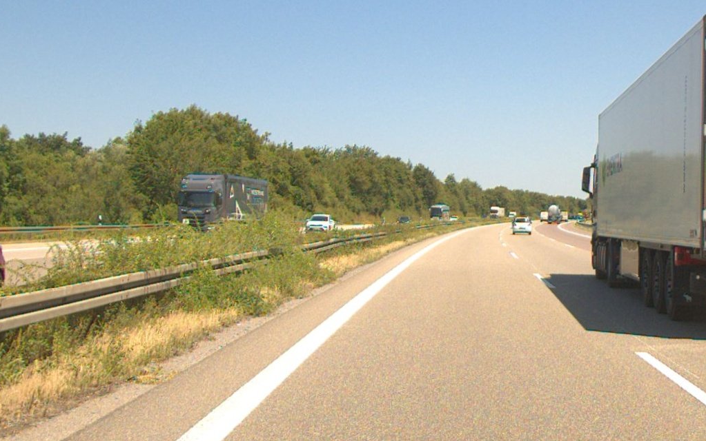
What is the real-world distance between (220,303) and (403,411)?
8582 mm

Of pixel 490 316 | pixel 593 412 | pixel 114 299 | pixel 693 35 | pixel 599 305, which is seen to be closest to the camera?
pixel 593 412

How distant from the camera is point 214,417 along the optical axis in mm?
8503

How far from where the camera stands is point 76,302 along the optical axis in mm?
12384

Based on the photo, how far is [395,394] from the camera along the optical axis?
31.7 ft

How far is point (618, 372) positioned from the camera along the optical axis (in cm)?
1082

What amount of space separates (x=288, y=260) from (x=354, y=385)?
15.4 meters

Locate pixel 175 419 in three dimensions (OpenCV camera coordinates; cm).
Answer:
(-131, 141, 851)

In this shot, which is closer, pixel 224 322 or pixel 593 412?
pixel 593 412

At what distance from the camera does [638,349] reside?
12.8 meters

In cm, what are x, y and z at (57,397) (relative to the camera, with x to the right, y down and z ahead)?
(-237, 136, 935)

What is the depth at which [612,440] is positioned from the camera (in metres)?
7.49

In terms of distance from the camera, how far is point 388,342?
13.6m

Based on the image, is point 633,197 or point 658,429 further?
point 633,197

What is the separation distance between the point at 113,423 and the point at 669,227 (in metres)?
10.9

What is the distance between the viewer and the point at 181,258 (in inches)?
649

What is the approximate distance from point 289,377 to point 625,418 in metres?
3.49

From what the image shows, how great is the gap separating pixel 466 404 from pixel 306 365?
2759 mm

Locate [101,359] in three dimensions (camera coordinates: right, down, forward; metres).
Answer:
(-2.36, 1.25, 10.88)

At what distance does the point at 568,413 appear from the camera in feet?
28.3

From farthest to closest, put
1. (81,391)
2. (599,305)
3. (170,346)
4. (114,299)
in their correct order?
(599,305)
(114,299)
(170,346)
(81,391)

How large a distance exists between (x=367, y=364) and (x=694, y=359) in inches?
142

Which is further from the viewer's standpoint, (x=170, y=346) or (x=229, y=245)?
(x=229, y=245)
